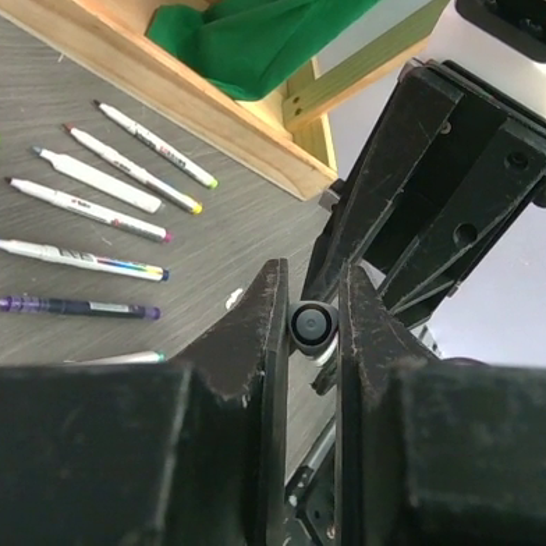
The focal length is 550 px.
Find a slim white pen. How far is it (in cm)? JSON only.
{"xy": [63, 163], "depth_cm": 38.8}
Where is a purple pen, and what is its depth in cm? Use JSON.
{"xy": [24, 305], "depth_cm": 32.2}
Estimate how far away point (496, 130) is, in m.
0.206
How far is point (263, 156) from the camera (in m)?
0.583
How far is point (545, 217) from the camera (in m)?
0.702
